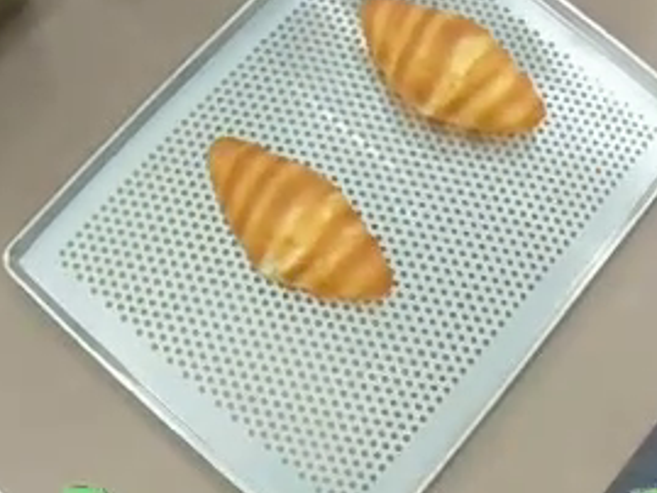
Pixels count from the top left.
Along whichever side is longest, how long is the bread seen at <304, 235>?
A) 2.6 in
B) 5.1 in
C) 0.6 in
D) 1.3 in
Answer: B)
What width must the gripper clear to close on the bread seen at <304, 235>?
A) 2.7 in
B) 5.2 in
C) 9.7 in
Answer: A)
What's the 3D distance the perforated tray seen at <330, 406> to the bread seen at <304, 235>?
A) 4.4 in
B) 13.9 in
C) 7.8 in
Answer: A)
